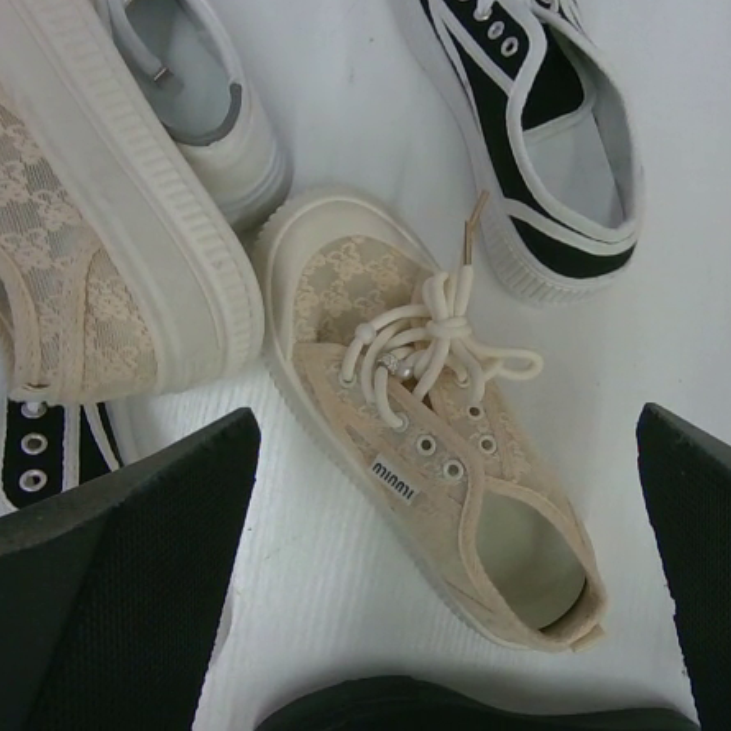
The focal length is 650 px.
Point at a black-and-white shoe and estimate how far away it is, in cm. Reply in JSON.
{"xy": [485, 12], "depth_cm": 29.4}
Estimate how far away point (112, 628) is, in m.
0.086
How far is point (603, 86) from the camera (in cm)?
31.2
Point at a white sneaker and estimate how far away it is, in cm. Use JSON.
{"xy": [171, 40], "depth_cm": 30.8}
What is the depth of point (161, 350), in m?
0.234
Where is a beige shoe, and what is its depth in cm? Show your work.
Location: (380, 365)
Edges: (282, 207), (602, 631)
Size in the image = √((602 − 282)² + (631 − 207)²) = 531 px
Actual size ≈ 23.4 cm
Depth = focal length × actual size / size in the image = 650 × 23.4 / 531 = 28.6 cm
